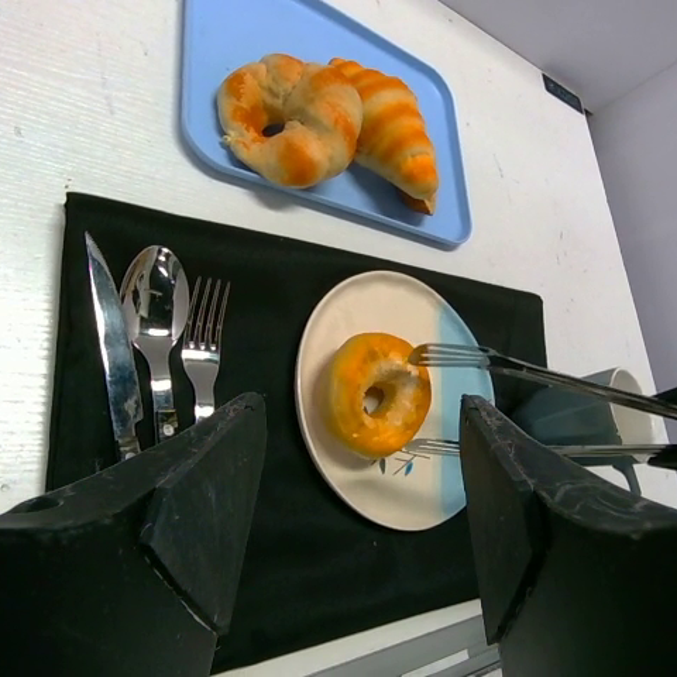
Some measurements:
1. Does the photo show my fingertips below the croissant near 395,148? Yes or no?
Yes.
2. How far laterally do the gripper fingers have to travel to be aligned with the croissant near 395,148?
Right: 16 millimetres.
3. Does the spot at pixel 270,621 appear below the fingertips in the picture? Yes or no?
Yes.
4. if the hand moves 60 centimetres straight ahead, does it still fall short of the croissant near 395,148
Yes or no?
No.
